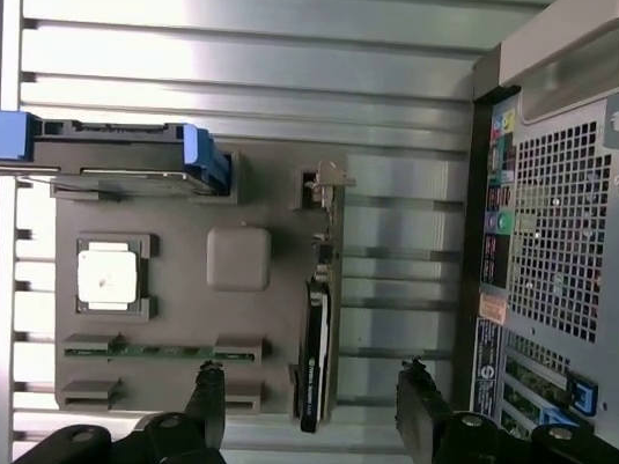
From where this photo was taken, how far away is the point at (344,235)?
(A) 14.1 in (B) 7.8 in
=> (A) 14.1 in
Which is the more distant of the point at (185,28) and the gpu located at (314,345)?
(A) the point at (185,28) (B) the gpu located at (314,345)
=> (A) the point at (185,28)
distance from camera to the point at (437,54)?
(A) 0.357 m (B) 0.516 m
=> (A) 0.357 m
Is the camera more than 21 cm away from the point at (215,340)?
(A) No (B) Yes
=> (B) Yes
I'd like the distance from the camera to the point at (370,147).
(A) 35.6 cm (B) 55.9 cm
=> (A) 35.6 cm
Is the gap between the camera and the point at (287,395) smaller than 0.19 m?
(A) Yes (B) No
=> (B) No
